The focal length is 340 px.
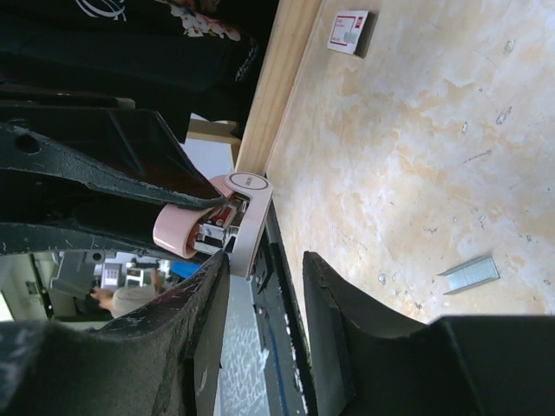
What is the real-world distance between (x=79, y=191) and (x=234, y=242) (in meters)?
0.095

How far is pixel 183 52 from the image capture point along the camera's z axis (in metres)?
0.398

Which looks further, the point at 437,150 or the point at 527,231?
the point at 437,150

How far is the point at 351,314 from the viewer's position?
7.9 centimetres

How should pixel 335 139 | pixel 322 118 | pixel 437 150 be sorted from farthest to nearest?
pixel 322 118 > pixel 335 139 > pixel 437 150

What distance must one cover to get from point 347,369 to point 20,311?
5.493 metres

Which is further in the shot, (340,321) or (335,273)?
(335,273)

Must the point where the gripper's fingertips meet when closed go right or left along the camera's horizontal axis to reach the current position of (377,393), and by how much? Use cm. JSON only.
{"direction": "right", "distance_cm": 2.0}

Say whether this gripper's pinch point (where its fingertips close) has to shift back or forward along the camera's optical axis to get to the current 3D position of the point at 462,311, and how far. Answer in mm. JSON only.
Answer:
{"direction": "forward", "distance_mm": 53}

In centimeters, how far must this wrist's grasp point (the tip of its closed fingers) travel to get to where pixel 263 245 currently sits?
41.4

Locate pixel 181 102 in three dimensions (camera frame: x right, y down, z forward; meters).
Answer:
(-0.126, -0.142, 0.445)

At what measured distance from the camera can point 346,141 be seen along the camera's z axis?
13.68 inches

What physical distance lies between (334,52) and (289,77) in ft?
0.367

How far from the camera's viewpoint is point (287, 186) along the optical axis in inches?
19.61

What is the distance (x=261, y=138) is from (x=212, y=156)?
0.309 meters

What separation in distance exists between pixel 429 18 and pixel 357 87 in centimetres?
9.5

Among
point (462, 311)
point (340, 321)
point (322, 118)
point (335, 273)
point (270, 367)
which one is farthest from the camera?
point (270, 367)

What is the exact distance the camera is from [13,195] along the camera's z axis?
0.157m

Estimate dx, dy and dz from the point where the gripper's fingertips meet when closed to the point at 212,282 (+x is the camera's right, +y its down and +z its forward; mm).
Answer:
(-16, 2, -45)

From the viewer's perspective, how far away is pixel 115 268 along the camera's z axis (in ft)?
11.991

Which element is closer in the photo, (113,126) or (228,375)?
(113,126)

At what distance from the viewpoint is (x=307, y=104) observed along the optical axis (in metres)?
0.451

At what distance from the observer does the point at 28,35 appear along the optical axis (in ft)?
1.188

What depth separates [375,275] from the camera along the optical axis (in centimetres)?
28.6

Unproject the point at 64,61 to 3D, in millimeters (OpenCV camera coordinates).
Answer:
(-236, -165, 373)

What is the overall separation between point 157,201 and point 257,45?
46.7 centimetres

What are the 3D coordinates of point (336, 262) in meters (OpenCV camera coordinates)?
(0.061, 0.052, 0.348)
